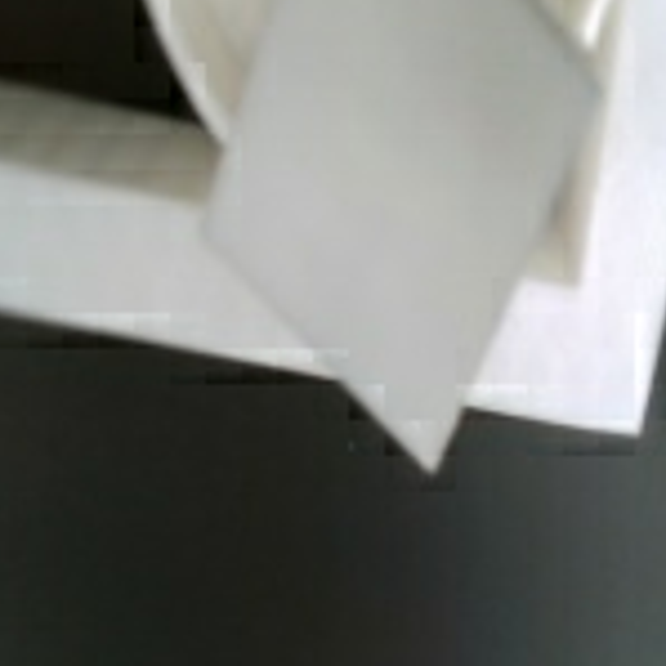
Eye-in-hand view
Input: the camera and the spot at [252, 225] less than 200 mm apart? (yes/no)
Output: Yes
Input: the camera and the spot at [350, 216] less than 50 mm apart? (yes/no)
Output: No
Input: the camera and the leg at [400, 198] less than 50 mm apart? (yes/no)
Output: No
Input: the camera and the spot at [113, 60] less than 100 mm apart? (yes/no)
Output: No
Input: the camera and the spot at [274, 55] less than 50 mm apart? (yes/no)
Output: No
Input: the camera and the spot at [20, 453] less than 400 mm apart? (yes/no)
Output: Yes
